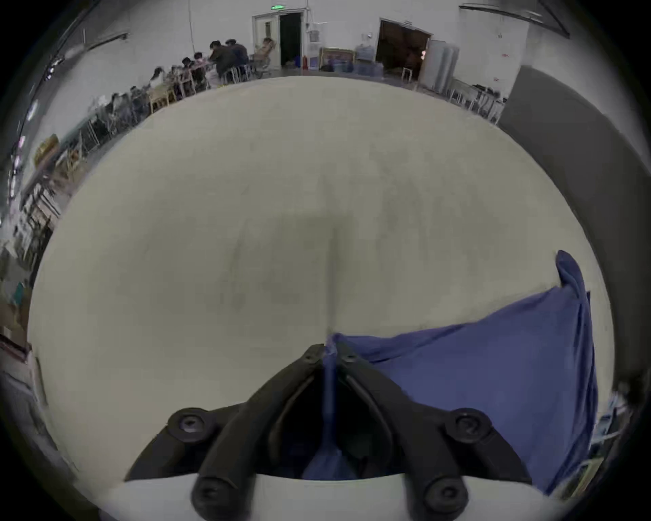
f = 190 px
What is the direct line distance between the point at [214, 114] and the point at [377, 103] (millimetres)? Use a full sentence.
The actual distance between the point at [214, 114] and the point at [377, 103] is close to 516 mm.
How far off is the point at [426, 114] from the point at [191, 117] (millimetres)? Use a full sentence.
As the crow flies, the point at [191, 117] to the point at [426, 114] is 814 mm.
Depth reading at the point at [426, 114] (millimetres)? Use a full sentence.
From where the picture was taken, the point at [426, 114] is about 479 mm away.
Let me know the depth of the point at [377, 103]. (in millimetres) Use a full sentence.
The depth at the point at [377, 103] is 470 mm.
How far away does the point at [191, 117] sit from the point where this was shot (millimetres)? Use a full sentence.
The camera is separated from the point at [191, 117] by 435 mm.
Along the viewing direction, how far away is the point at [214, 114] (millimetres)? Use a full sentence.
From the viewpoint of this photo, the point at [214, 114] is 414 mm away.
